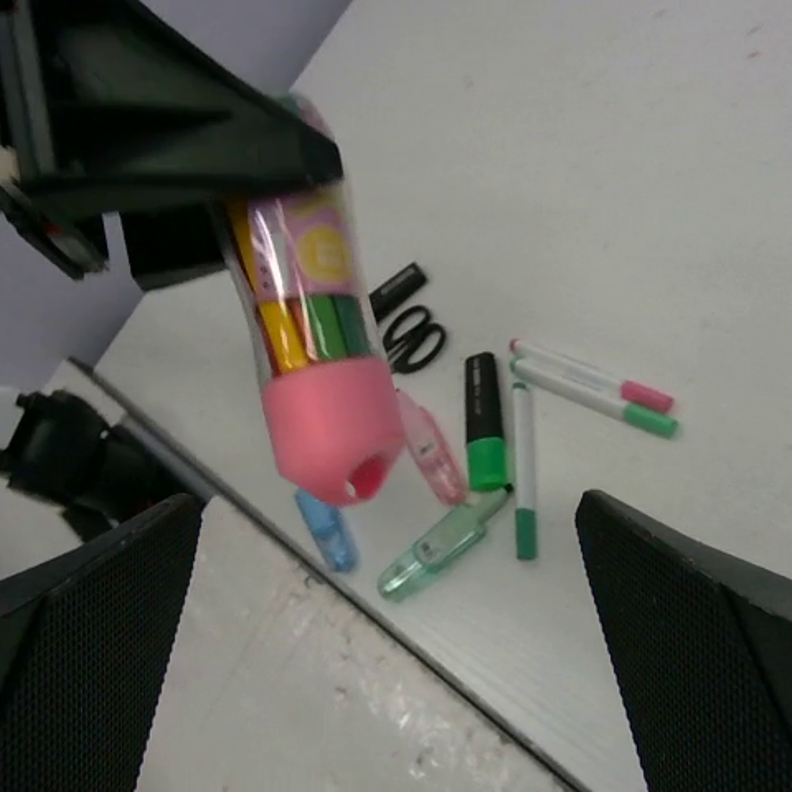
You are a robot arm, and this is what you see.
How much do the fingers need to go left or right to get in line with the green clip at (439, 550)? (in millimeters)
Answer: Right 31 mm.
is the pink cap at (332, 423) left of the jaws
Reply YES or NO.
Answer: YES.
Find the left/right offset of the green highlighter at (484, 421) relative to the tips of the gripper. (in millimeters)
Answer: Right 63 mm.
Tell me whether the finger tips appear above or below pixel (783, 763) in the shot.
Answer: Above.
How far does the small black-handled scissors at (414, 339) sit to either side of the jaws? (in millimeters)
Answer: Right 18 mm.
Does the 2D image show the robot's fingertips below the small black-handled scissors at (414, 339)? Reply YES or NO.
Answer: YES.
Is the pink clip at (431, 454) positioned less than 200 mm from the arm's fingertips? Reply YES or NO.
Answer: NO.
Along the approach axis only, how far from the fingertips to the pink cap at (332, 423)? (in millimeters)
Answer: 34 mm.
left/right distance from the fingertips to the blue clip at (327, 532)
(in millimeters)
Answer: Left 48 mm.
